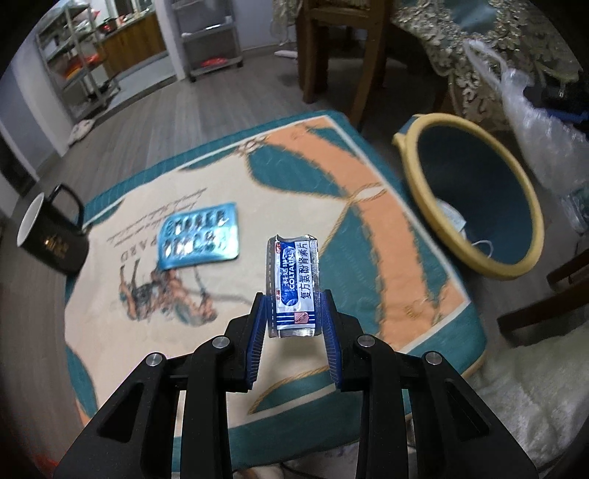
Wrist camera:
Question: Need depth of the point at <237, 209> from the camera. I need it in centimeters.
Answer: The camera is 25.1 centimeters from the point at <237, 209>.

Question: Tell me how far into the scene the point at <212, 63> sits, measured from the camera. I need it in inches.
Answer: 39.2 inches or so.

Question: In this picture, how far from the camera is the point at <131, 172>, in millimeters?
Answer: Estimated at 656 millimeters.

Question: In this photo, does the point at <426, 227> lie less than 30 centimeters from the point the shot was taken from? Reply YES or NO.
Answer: YES

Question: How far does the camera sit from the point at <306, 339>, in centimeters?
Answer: The point at <306, 339> sits about 18.3 centimeters away.

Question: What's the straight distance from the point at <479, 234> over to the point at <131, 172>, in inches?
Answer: Just about 42.0 inches.

